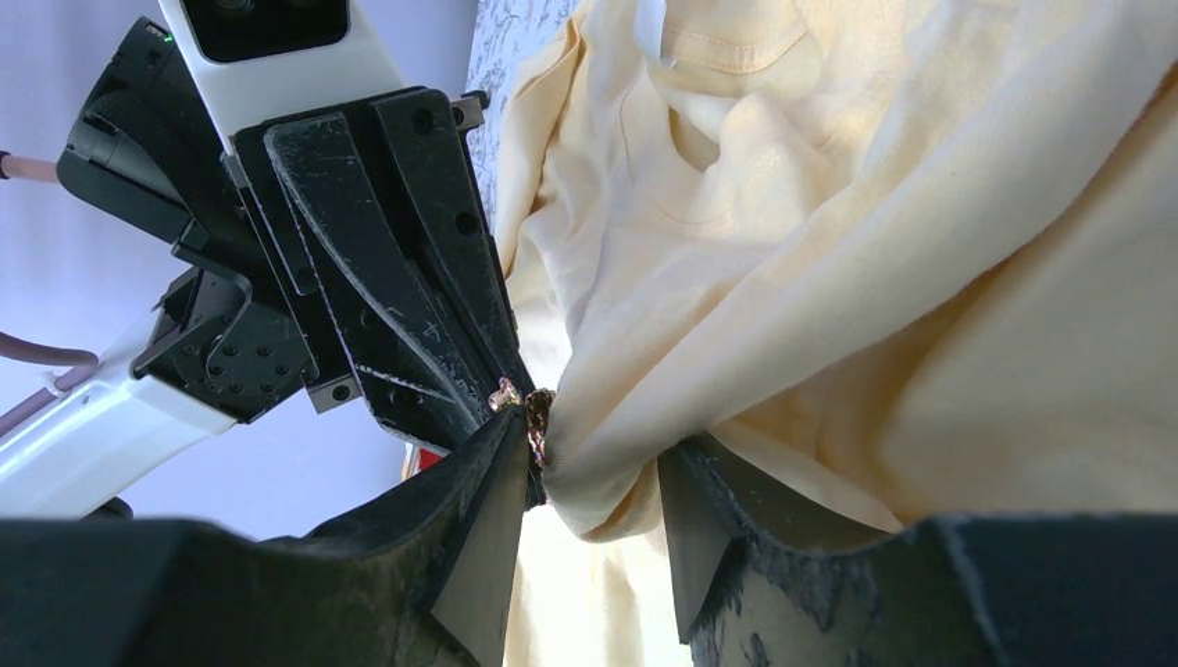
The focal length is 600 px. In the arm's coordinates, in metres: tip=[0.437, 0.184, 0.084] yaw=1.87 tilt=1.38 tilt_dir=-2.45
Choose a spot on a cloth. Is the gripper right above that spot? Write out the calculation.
Cloth: at (963, 368)
Spot straight below the gripper: (591, 414)
Offset right in the picture ≈ 0.053 m
Offset up in the picture ≈ 0.007 m
Picture right, in the arm's axes = (cos(yaw), sin(yaw)) = (cos(1.87), sin(1.87)) = (-0.295, 0.956)
Picture up, in the arm's axes = (-sin(yaw), cos(yaw)) = (-0.956, -0.295)
Move = offset right × picture right + offset up × picture up = 0.053 × (-0.295, 0.956) + 0.007 × (-0.956, -0.295) = (-0.022, 0.049) m
New position = tip + move = (0.437, 0.184) + (-0.022, 0.049) = (0.415, 0.233) m
Length of the move = √((-0.022)² + 0.049²) = 0.054 m
Lined up (within 0.02 m)? 0.054 ≥ 0.02, so no
